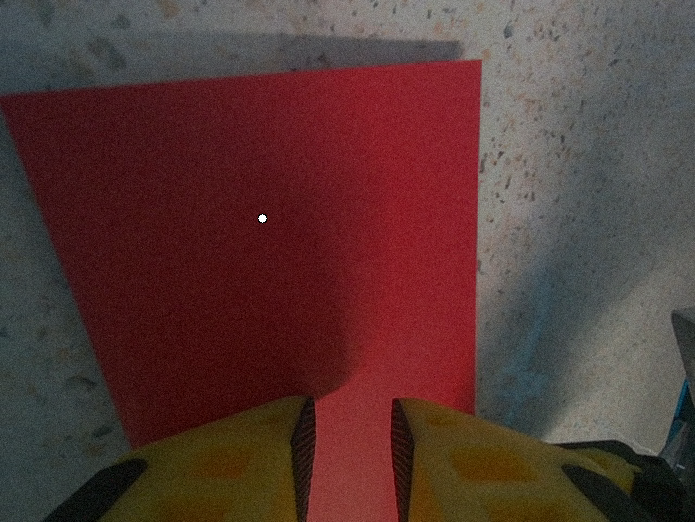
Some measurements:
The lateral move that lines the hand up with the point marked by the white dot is 0.7 inches to the left.
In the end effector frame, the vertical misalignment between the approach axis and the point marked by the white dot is 1.8 inches up.
